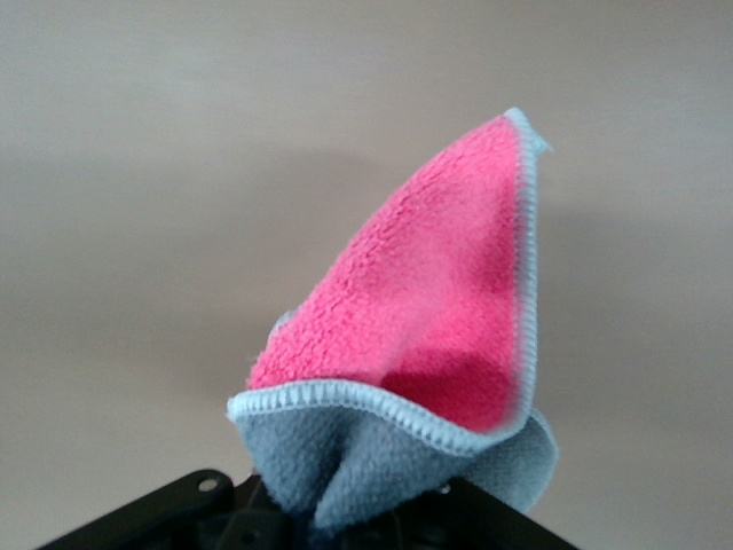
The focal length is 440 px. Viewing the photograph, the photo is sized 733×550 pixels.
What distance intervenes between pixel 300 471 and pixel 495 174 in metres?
0.093

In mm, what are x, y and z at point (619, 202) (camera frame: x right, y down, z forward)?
(163, -49, 287)

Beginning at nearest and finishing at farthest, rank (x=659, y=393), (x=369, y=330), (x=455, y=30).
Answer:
(x=369, y=330)
(x=455, y=30)
(x=659, y=393)

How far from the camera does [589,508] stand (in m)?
0.354

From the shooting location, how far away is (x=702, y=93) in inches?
10.51

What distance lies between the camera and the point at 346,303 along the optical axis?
0.359 ft

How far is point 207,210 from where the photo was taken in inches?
11.98

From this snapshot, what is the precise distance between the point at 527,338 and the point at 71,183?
32.1 centimetres

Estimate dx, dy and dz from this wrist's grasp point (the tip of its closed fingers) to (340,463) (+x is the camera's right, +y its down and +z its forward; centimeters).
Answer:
(0.4, -1.6, -6.1)

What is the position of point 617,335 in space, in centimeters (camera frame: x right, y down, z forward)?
(17.6, 4.1, 31.1)

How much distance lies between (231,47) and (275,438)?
0.258 metres

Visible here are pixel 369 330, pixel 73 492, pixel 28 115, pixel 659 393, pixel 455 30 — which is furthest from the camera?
pixel 73 492

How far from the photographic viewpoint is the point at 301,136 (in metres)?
0.287

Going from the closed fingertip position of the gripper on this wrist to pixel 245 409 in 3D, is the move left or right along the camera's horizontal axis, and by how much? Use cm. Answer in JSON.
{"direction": "left", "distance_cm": 1.8}

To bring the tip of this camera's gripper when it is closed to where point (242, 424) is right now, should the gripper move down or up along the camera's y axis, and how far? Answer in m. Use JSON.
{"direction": "up", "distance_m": 0.025}

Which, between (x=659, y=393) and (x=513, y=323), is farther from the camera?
(x=659, y=393)

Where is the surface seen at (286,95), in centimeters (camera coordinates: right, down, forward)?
(-5.3, -11.5, 28.1)

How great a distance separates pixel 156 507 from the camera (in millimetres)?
100

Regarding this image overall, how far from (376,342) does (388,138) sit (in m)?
0.204

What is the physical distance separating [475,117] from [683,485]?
1.063 ft

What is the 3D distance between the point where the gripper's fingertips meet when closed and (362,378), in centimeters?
6.9

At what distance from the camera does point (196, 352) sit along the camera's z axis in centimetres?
33.5

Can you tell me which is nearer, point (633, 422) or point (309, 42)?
point (309, 42)

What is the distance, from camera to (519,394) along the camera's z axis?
114 mm

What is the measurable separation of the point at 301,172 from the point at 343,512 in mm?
235

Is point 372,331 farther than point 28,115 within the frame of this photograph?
No

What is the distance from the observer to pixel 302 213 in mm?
301
